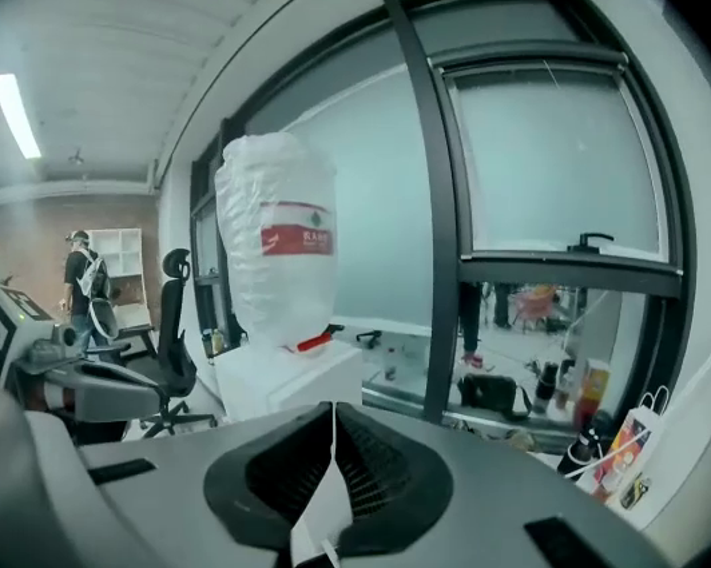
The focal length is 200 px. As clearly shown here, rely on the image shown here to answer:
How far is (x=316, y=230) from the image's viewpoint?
40.1 cm

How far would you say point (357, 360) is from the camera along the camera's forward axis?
0.505 meters

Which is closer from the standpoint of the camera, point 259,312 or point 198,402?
point 259,312

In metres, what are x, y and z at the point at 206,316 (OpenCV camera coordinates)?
(-1.884, 0.378, 2.136)

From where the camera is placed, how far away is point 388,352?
1124mm

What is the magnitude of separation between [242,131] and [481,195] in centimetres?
215.2

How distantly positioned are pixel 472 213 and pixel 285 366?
0.739 meters

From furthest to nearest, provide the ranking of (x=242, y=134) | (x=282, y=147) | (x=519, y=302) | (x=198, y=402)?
1. (x=242, y=134)
2. (x=198, y=402)
3. (x=519, y=302)
4. (x=282, y=147)

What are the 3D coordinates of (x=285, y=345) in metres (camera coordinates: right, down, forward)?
(-0.154, 0.136, 0.415)

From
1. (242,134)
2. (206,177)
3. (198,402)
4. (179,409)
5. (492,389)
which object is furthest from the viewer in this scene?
(206,177)

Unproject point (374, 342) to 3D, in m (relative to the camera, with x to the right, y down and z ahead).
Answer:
(0.119, 0.347, 1.164)

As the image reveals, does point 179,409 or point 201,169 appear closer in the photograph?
point 179,409

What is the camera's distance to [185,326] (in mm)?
1921

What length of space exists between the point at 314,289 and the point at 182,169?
296.4 centimetres

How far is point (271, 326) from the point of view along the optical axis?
15.38 inches

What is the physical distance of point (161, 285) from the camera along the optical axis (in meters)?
2.371

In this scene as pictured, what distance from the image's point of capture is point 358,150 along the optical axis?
89.6 cm

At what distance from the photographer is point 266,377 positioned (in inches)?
13.58

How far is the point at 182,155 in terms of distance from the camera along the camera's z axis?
1.799 m

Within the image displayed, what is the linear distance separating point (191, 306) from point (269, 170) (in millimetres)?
2542

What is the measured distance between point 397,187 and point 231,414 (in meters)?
0.994

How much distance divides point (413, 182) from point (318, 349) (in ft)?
2.379

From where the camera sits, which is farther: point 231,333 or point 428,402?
point 231,333
